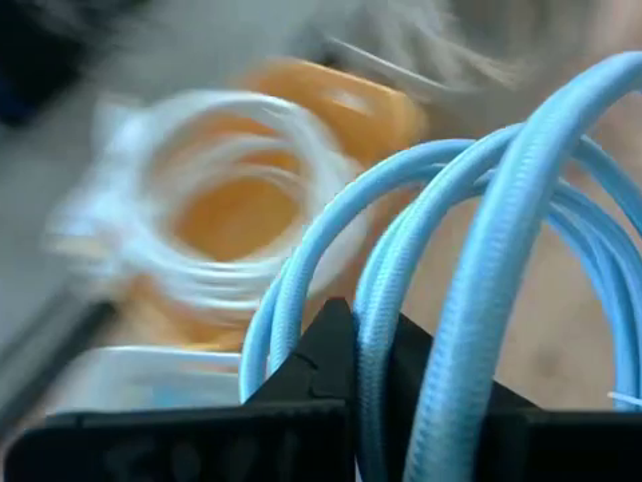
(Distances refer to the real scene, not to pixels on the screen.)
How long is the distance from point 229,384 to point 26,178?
87.97 inches

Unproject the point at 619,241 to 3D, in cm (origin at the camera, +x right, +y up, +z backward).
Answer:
(8.9, 0.0, -12.6)

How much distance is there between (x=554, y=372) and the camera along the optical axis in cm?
25.4

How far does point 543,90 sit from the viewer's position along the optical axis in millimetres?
337

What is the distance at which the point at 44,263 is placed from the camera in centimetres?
169.1

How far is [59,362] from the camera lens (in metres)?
0.339

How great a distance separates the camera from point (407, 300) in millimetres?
301

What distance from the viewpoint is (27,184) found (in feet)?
6.530

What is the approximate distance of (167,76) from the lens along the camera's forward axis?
6.580 feet

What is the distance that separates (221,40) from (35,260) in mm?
1243

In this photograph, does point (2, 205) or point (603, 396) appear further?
point (2, 205)

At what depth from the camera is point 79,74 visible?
7.438 ft

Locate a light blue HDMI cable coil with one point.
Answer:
(538, 201)

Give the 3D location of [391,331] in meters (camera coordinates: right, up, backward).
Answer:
(0.013, -0.017, -0.080)

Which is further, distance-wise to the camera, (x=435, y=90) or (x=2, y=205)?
(x=2, y=205)

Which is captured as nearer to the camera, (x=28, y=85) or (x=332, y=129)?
(x=332, y=129)

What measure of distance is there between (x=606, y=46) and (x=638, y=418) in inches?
17.24

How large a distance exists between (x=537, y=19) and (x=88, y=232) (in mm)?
380
